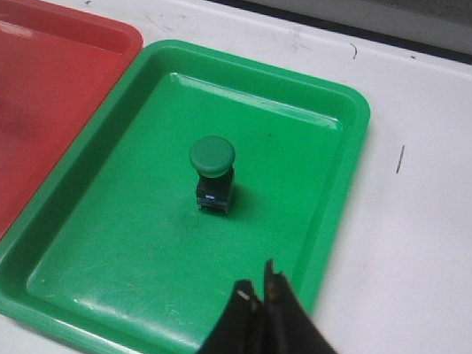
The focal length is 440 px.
If the red tray seen at (49,61) slid sideways at a constant speed, which way, right or left, would get it out of the photo sooner?
left
Is the left half of the image free of the part of the red tray seen at (49,61)?
no
